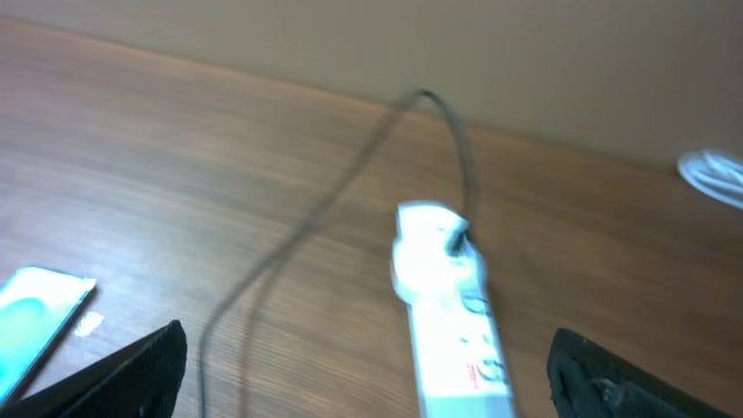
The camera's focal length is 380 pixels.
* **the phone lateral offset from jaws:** Left: 10.7 inches
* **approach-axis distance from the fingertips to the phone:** 7.1 inches
